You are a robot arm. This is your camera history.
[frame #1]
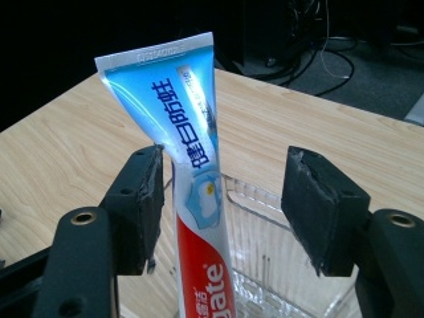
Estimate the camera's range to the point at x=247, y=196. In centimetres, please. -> 16.2
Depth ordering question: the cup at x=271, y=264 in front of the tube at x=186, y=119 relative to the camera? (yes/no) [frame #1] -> no
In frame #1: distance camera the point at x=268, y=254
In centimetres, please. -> 18.8
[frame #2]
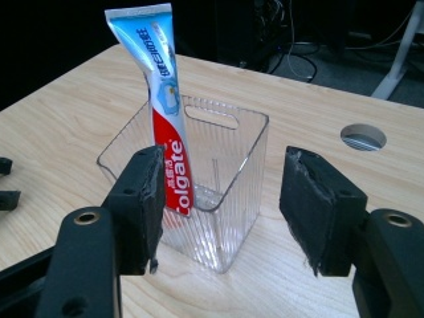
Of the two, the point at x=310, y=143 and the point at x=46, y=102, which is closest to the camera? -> point at x=310, y=143
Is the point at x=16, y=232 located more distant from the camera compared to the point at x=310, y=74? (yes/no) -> no
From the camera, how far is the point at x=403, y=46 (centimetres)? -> 134.0
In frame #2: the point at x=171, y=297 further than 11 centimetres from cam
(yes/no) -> yes
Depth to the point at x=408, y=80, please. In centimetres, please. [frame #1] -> 137.2
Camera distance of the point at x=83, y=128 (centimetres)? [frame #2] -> 43.4
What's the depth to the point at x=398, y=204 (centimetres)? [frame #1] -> 25.8
